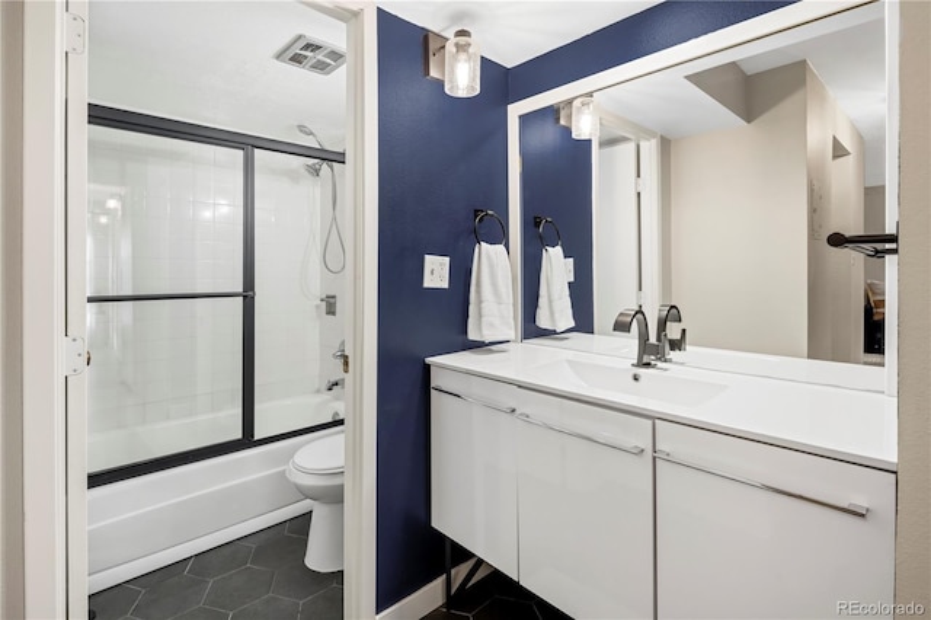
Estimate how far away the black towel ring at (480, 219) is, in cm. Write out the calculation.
Endpoints: (478, 208), (478, 244)
True size ≈ 14.6 cm
Size in pixels = 244 − 208 = 36 px
Focal length ≈ 470 px
Distance = focal length × true size ÷ size in pixels = 470 × 14.6 ÷ 36 = 190.6 cm
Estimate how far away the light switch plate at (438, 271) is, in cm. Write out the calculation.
Endpoints: (436, 255), (436, 289)
True size ≈ 13.1 cm
Size in pixels = 289 − 255 = 34 px
Distance = focal length × true size ÷ size in pixels = 470 × 13.1 ÷ 34 = 181.1 cm
